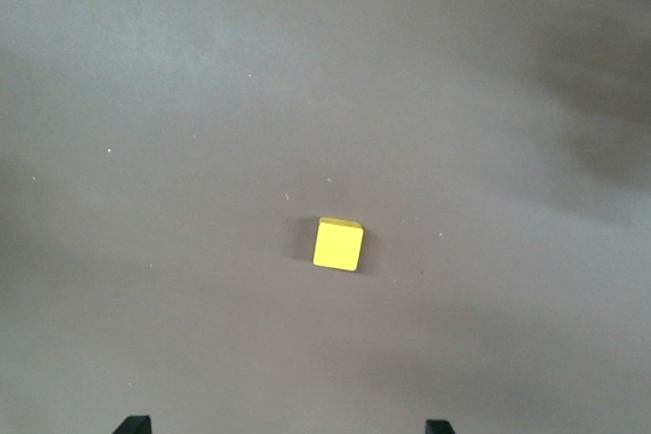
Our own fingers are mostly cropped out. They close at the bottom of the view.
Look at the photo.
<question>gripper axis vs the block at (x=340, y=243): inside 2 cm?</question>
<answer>No</answer>
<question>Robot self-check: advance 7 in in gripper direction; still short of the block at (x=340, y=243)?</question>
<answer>Yes</answer>
